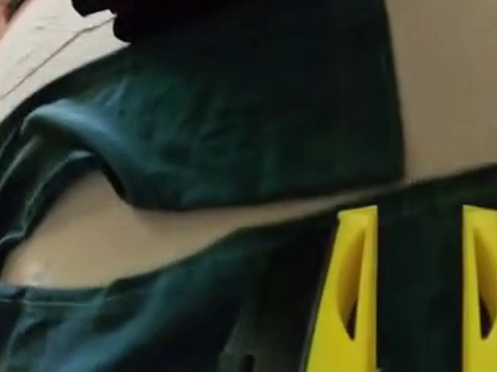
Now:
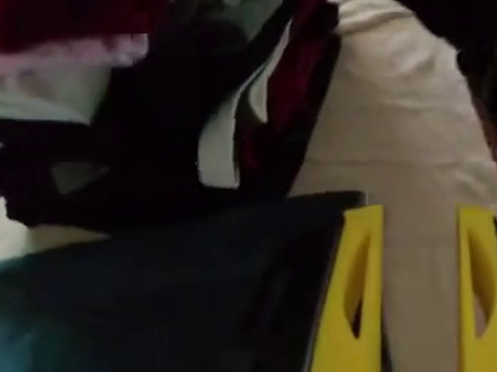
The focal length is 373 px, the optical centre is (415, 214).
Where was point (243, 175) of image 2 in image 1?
out of view
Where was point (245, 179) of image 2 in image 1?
out of view
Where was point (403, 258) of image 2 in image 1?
out of view
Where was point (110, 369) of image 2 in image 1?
[220, 75]
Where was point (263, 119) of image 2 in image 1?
out of view
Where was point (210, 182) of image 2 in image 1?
out of view
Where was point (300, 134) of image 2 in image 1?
out of view
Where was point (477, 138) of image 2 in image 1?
out of view
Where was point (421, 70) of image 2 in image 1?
out of view
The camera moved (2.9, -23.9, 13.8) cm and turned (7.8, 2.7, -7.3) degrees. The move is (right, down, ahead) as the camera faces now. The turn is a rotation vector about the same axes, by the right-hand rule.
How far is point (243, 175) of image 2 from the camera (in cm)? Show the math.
Match in image 1: out of view, so can't triangulate
Estimated depth ≈ 23.9 cm
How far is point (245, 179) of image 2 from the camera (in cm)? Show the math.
Match in image 1: out of view, so can't triangulate
Estimated depth ≈ 24.2 cm
